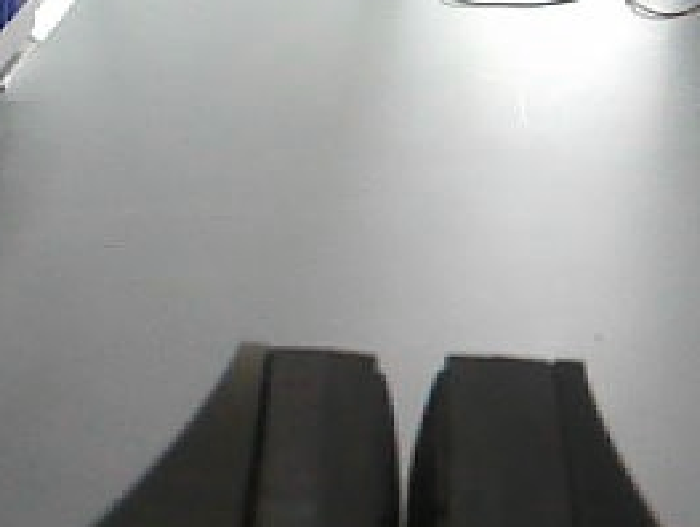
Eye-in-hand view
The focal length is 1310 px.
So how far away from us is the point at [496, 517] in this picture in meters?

approx. 0.10 m

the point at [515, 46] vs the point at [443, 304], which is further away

the point at [515, 46]

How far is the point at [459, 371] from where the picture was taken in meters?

approx. 0.11 m

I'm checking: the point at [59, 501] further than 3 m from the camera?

no

